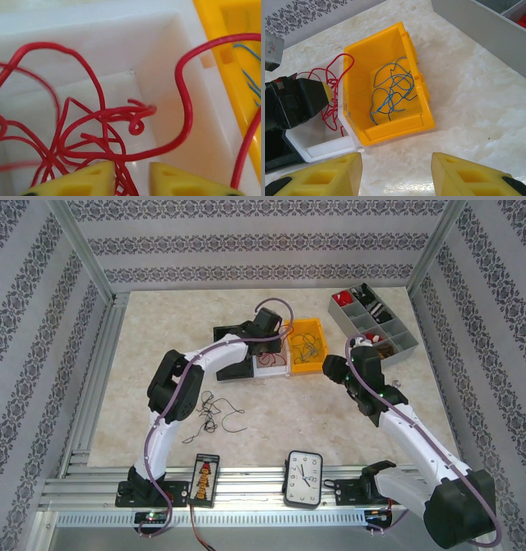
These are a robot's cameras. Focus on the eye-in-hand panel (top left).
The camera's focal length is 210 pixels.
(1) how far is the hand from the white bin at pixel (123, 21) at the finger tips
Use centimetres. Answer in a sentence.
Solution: The distance from the fingertips to the white bin at pixel (123, 21) is 6.5 cm.
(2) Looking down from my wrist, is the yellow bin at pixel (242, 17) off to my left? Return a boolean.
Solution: false
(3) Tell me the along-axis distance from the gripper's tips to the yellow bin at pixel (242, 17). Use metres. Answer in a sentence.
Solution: Along the tool axis, the yellow bin at pixel (242, 17) sits beyond the tool tip by 0.057 m.
